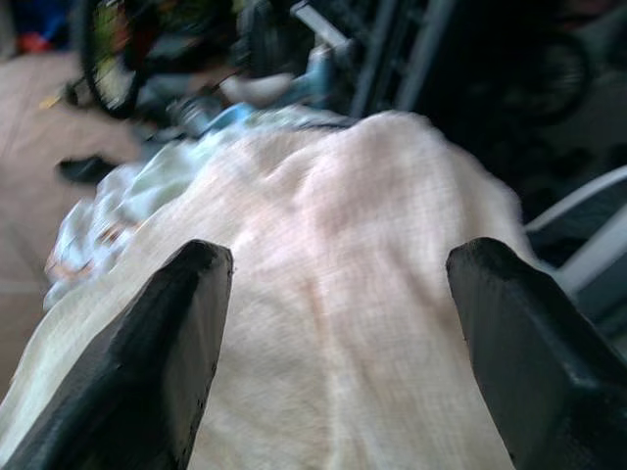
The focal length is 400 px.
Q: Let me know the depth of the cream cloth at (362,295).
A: around 157 mm
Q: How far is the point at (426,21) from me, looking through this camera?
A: around 918 mm
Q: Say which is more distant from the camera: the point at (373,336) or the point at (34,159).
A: the point at (34,159)
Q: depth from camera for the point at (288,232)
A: around 198 mm
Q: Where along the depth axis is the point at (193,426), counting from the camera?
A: around 76 mm
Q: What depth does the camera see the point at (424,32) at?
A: around 923 mm
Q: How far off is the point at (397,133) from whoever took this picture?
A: around 208 mm
